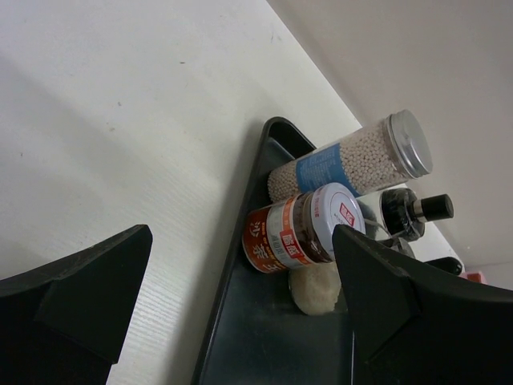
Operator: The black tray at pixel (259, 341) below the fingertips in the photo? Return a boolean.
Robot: True
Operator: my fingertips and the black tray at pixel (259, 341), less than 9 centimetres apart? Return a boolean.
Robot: False
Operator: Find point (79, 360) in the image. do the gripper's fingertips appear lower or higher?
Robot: Higher
